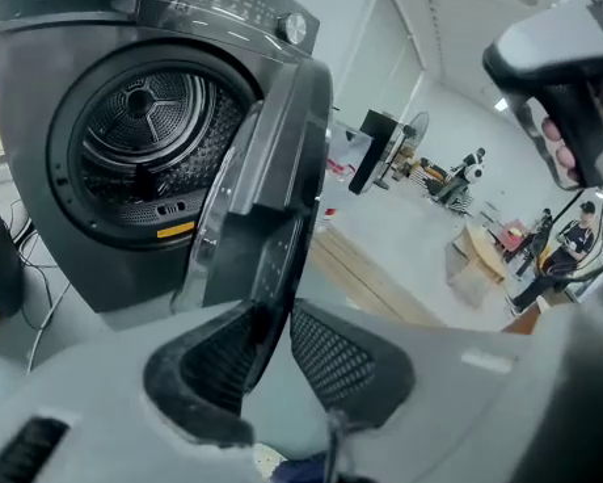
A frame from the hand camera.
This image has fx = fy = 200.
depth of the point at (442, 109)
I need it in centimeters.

390.9

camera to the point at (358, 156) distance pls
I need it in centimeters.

169.4

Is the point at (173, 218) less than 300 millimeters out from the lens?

no

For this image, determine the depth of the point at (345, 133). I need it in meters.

1.338

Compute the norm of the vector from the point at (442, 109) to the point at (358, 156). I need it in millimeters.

4538

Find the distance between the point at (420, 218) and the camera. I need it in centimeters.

315.4

